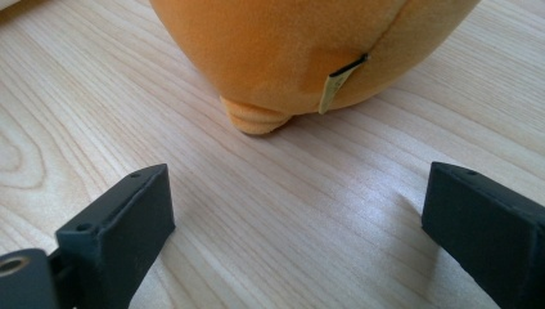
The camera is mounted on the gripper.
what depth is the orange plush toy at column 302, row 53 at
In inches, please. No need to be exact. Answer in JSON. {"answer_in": 3}
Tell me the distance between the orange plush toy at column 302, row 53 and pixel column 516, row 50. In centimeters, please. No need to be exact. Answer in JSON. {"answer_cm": 14}
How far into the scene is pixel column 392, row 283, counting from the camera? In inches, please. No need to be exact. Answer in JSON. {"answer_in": 4}
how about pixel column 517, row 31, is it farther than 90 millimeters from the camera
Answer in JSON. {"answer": true}
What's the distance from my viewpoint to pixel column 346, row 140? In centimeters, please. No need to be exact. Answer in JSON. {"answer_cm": 12}
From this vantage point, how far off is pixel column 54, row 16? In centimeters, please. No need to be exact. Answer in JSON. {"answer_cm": 16}
